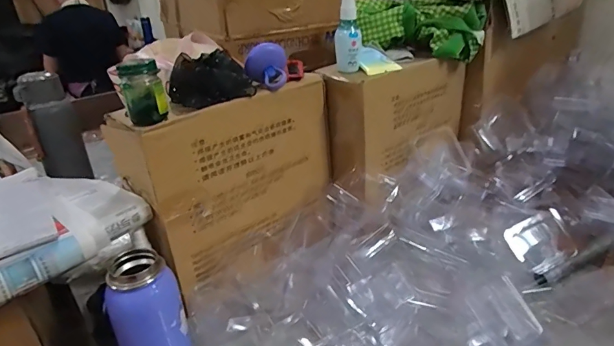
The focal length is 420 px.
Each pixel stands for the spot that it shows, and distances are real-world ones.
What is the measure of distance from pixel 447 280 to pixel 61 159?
36.25 inches

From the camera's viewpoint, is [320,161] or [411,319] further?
[320,161]

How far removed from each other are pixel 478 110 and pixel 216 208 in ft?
1.688

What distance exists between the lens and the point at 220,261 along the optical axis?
22.99 inches

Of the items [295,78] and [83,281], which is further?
[83,281]

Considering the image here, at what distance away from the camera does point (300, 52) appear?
2.731 feet

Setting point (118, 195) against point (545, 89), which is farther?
point (545, 89)

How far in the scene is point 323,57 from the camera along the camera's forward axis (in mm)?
865

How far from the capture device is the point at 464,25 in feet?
2.218

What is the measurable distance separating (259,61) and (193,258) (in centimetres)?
27.7

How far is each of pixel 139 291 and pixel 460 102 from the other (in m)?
0.625

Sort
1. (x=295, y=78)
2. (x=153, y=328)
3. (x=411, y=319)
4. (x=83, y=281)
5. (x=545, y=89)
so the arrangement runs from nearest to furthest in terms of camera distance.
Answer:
1. (x=153, y=328)
2. (x=411, y=319)
3. (x=295, y=78)
4. (x=83, y=281)
5. (x=545, y=89)

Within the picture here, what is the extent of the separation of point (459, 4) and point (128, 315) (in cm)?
65.4

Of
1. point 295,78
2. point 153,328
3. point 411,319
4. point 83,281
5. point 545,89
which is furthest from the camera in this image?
point 545,89

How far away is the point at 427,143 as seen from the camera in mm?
706

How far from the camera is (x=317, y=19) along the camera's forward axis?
82.8cm

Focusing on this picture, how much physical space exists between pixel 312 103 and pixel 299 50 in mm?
260

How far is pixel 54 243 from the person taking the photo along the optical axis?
449 millimetres

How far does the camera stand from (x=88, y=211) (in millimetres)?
522

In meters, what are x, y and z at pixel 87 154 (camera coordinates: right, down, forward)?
(-0.557, -0.047, 1.070)

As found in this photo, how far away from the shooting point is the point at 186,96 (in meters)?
0.527

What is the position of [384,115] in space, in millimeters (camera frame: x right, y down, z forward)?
(119, -89, 634)

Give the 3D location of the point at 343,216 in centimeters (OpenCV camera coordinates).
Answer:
(5.6, 6.4, 62.6)
